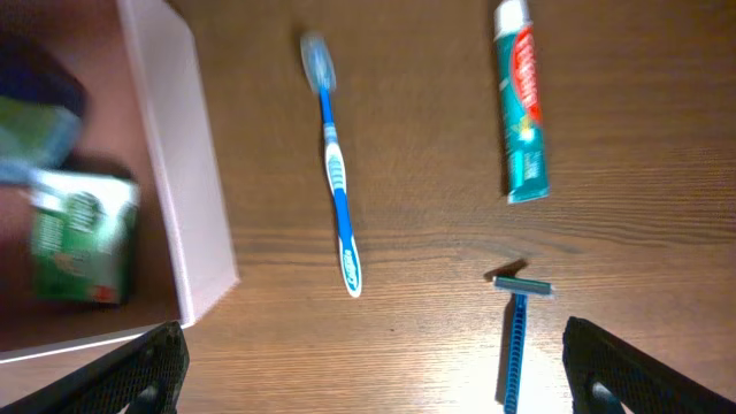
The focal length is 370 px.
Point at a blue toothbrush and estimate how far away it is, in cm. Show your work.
Position in the image: (315, 53)
Endpoints: (312, 34), (360, 293)
Span in pixels = sqrt((360 - 312)**2 + (293 - 34)**2) = 263 px
True span ~ 19.2 cm
Distance = focal length * true span / span in pixels = 370 * 19.2 / 263 = 27.0 cm
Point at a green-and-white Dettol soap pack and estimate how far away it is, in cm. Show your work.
Position in the image: (85, 202)
Endpoints: (77, 300), (86, 174)
Span in pixels = sqrt((86 - 77)**2 + (300 - 174)**2) = 126 px
True span ~ 8.7 cm
Distance = focal length * true span / span in pixels = 370 * 8.7 / 126 = 25.5 cm
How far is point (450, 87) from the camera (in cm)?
28.7
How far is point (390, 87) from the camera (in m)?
0.285
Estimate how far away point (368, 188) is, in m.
0.288
